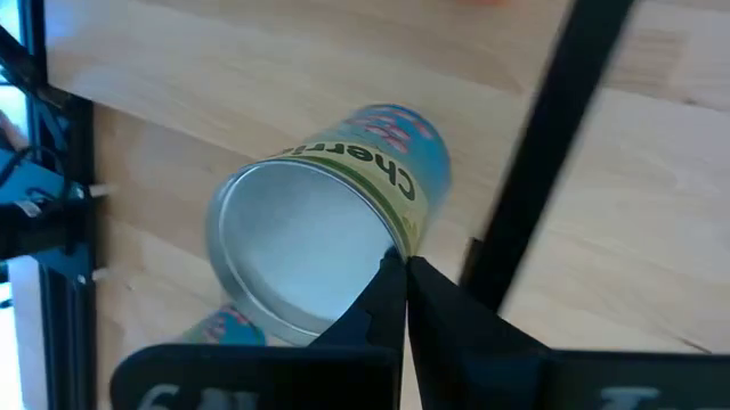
Tell me the distance between the camera and the blue can at <331, 216>. Give it in millimeters. Leave out the unit.
=> 121
Say the depth of the surface at <700, 268>. Give it in millimeters. Leave out the unit.
=> 219
Need the closer of the surface at <220, 85> and the surface at <48, 344> to the camera.
=> surface at <220, 85>
How far does the camera sit from the surface at <102, 190> (millimeters)? Leave out the unit.
=> 416
Tell me the distance between the camera and the surface at <156, 31>. Give it in millimeters. Leave out the unit.
=> 279
depth check: the surface at <446, 236> vs the surface at <86, 122>, which is farther
=> surface at <86, 122>
Straight-line distance, the blue can at <331, 216> to the surface at <700, 268> (millimeters)? Leave out the unit.
=> 237
what is distance between the surface at <86, 122> and the surface at <156, 31>
Give it in millimeters. Leave out the unit.
=> 186
